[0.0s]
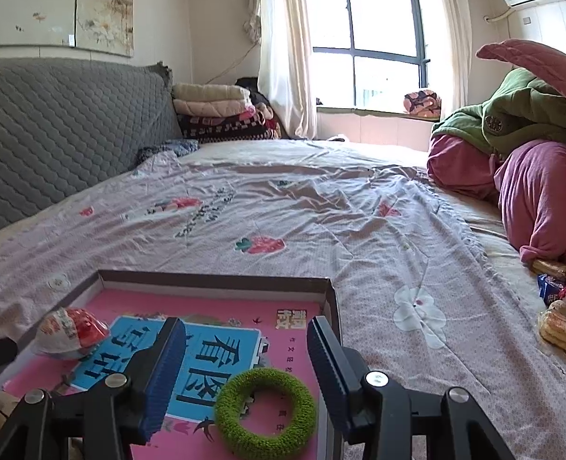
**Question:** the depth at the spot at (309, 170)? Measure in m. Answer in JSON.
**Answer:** {"value_m": 0.83}

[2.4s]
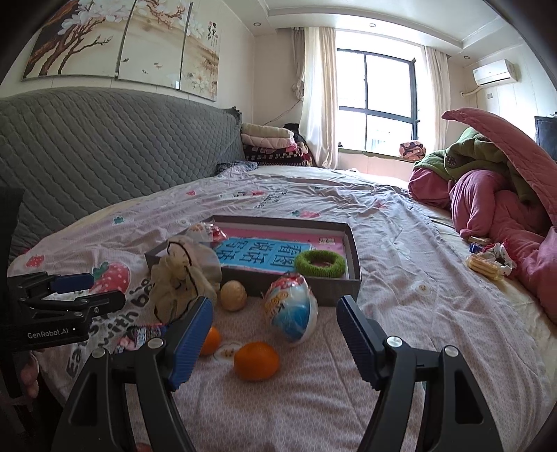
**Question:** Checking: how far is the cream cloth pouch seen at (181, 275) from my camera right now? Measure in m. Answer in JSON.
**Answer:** {"value_m": 0.23}

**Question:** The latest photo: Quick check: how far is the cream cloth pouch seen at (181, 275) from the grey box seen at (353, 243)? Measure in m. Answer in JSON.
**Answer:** {"value_m": 0.25}

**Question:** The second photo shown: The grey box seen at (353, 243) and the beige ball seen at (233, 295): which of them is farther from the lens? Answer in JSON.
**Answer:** {"value": "grey box"}

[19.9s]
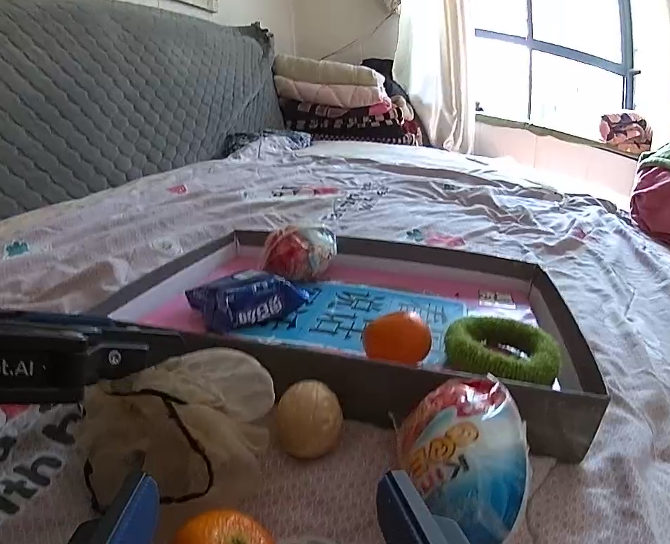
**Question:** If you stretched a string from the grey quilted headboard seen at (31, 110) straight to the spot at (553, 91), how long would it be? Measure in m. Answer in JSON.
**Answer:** {"value_m": 3.56}

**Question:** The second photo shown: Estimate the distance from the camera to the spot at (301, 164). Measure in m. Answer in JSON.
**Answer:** {"value_m": 1.98}

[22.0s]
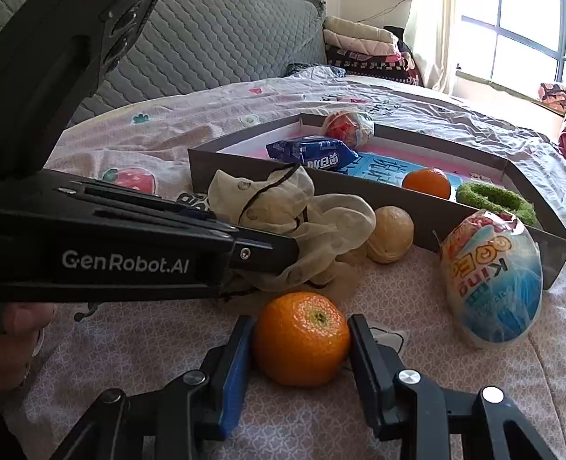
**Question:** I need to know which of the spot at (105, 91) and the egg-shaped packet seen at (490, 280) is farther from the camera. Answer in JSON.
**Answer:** {"value": "spot at (105, 91)"}

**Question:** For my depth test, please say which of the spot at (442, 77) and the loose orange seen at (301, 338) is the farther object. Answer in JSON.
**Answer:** {"value": "spot at (442, 77)"}

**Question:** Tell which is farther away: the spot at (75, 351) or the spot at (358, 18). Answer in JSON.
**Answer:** {"value": "spot at (358, 18)"}

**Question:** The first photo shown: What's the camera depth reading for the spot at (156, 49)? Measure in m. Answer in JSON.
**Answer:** {"value_m": 1.78}

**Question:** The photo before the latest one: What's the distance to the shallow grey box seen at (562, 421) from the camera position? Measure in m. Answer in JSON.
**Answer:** {"value_m": 0.17}

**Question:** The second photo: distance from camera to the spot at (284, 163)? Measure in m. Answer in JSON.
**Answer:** {"value_m": 1.98}

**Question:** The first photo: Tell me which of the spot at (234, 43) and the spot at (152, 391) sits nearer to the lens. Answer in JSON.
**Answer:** {"value": "spot at (152, 391)"}

